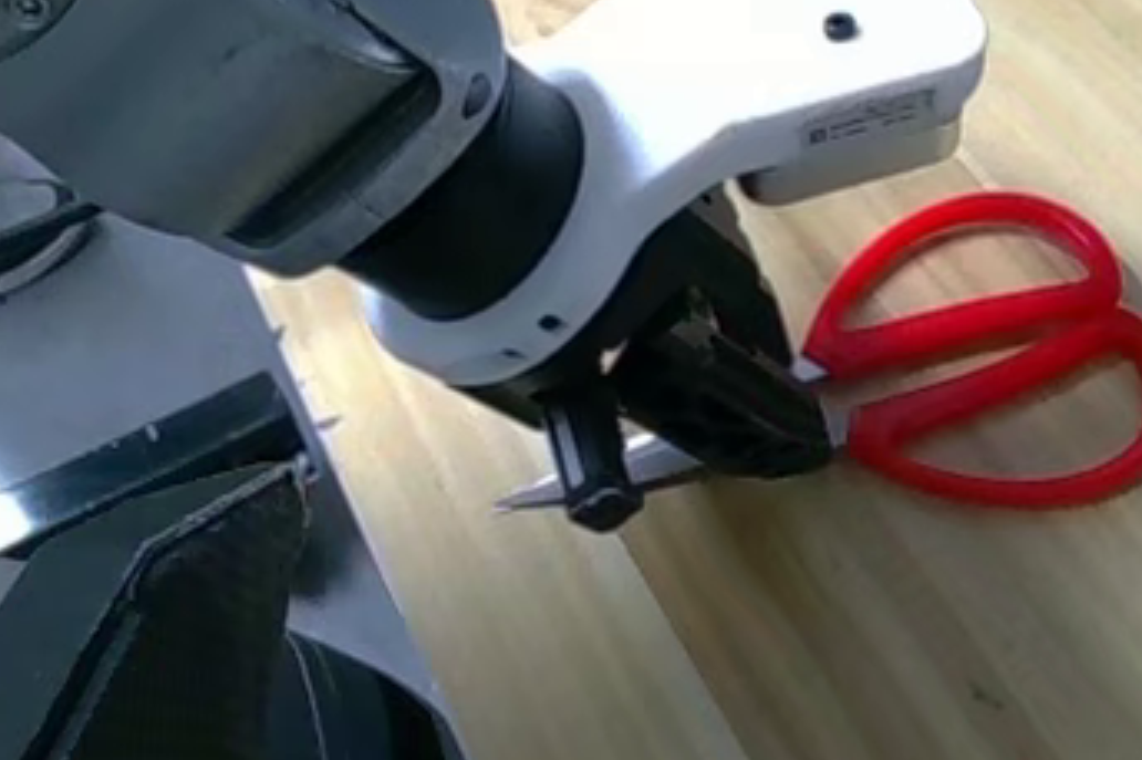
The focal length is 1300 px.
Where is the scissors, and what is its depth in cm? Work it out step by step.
Position in the image: (1060, 330)
Edges: (836, 450), (1120, 297)
Span in pixels = sqrt((1120 - 836)^2 + (450 - 297)^2) = 323 px
Physical span: about 8.7 cm
Depth = focal length * physical span / span in pixels = 1300 * 8.7 / 323 = 35.0 cm
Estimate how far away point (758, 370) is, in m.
0.292
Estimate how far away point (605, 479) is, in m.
0.269
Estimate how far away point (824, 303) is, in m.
0.354
